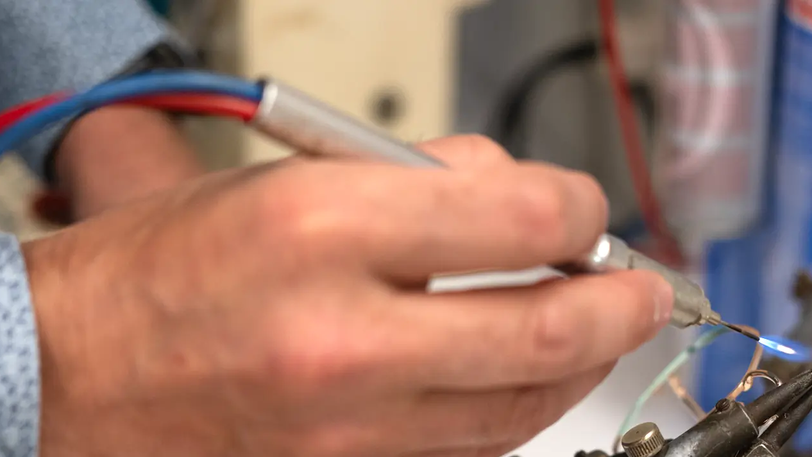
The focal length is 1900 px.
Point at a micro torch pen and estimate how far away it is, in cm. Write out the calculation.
Location: (379, 145)
Edges: (263, 99), (725, 322)
Span in pixels = √((725 − 263)² + (322 − 99)²) = 513 px
Physical span ≈ 13.0 cm
Depth = focal length × physical span ÷ span in pixels = 1900 × 13.0 ÷ 513 = 48.1 cm
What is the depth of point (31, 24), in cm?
75.7
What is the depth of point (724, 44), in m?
0.79
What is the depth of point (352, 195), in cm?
46.2
